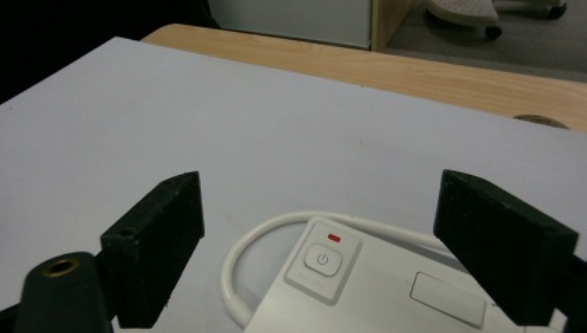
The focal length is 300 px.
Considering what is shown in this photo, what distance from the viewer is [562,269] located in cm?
6.6

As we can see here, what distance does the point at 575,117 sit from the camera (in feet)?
0.831

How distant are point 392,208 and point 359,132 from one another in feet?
0.252

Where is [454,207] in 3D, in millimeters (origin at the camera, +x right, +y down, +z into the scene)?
(50, 13, 93)

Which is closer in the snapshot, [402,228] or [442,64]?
[402,228]

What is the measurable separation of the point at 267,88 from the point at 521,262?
0.274 meters

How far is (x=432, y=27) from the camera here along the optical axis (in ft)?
5.231

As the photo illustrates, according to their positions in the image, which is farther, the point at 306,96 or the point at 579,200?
the point at 306,96

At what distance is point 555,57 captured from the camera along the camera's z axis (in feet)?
4.194

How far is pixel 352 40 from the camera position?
1416mm

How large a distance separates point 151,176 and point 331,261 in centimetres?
17.3

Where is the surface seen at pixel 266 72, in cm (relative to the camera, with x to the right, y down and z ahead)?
(-2.9, -10.3, 33.2)

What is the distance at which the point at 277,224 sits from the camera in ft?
0.641

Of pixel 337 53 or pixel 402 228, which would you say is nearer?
pixel 402 228

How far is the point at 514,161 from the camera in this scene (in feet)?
0.684

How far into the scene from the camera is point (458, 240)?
0.092 m

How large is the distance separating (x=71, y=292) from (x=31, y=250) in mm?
230

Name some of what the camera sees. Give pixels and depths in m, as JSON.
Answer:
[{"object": "red light", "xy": [334, 237], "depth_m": 0.161}]
